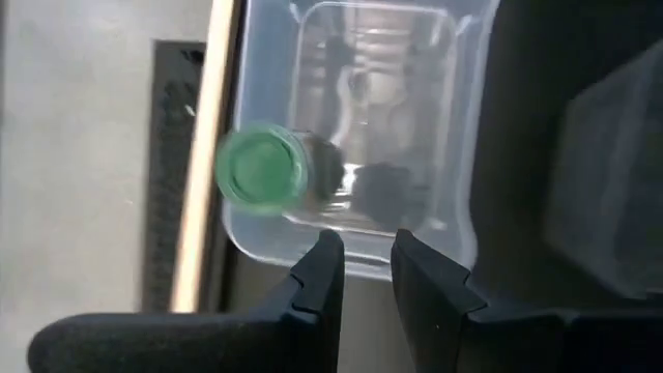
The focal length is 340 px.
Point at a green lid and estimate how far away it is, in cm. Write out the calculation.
Position in the image: (261, 155)
Endpoints: (215, 169), (307, 169)
Apparent size = 307 - 215 = 92 px
Real size: about 4.1 cm
Distance = focal length * real size / apparent size = 340 * 4.1 / 92 = 15.2 cm
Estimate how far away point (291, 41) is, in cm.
25.1
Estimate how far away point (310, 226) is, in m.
0.252
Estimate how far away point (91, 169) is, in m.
1.150
